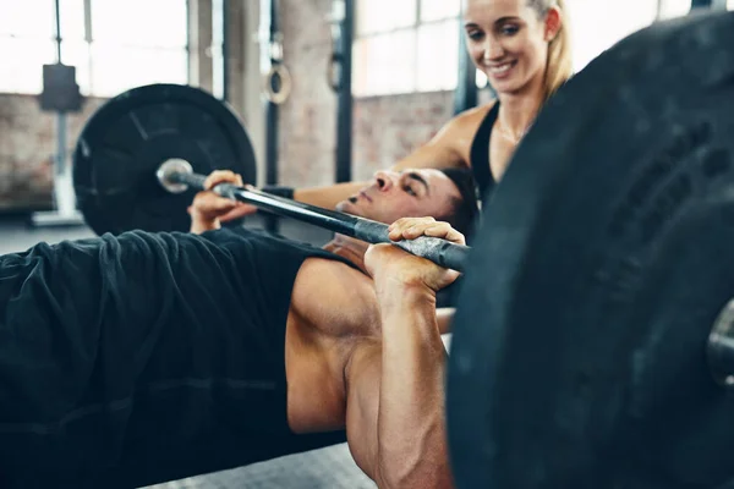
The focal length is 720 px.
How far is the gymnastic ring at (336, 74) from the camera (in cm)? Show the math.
Opposite edges: (335, 52), (333, 91)
Physical size ≈ 24.4 cm
Size in pixels = √((335 - 333)² + (91 - 52)²) = 39 px
Distance = focal length · physical size / size in pixels = 720 · 24.4 / 39 = 450.5 cm
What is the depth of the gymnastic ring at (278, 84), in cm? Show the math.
Opposite edges: (279, 63), (279, 105)
Physical size ≈ 30.4 cm
Size in pixels = 105 - 63 = 42 px
Distance = focal length · physical size / size in pixels = 720 · 30.4 / 42 = 521.1 cm
